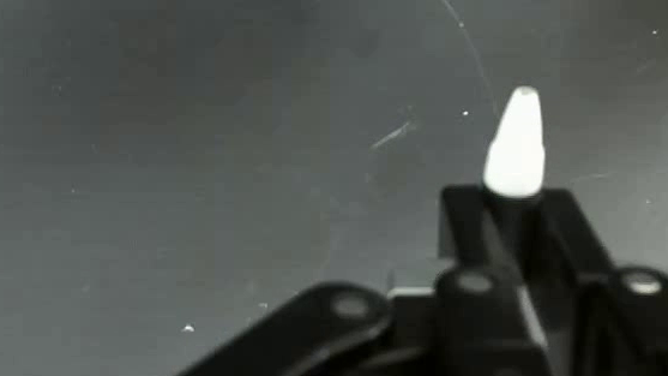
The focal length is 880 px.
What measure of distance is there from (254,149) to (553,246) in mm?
160

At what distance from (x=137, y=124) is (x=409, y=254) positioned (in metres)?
0.130

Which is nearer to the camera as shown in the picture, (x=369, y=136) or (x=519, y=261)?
(x=519, y=261)

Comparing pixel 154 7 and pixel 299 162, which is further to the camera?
pixel 299 162

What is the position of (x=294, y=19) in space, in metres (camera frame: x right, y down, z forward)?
(-0.013, -0.054, 0.278)

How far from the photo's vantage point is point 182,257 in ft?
0.984

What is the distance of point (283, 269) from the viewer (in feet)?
1.061

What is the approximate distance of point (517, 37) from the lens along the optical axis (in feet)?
1.064

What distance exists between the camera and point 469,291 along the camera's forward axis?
126 millimetres

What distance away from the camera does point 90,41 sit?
25.1 centimetres

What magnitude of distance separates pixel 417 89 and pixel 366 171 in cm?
3.5

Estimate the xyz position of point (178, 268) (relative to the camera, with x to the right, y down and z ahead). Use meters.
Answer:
(-0.053, 0.027, 0.302)

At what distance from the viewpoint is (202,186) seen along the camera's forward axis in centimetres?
29.0

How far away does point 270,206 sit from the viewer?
30.7cm

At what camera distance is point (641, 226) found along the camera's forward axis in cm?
41.4

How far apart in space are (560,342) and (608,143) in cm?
24.9

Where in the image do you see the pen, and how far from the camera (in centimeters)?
(517, 154), 15.9 centimeters

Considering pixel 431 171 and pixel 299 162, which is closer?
pixel 299 162
